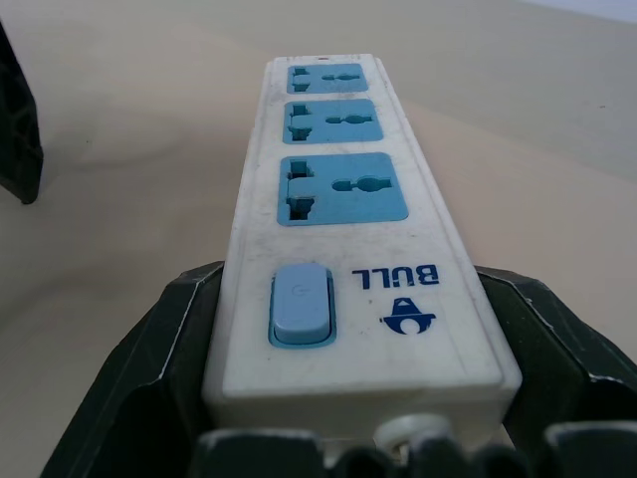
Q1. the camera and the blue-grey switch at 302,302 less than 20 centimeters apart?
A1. yes

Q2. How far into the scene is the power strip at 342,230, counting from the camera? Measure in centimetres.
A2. 8.9 centimeters

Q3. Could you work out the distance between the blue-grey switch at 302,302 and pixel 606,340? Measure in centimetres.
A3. 5.0 centimeters

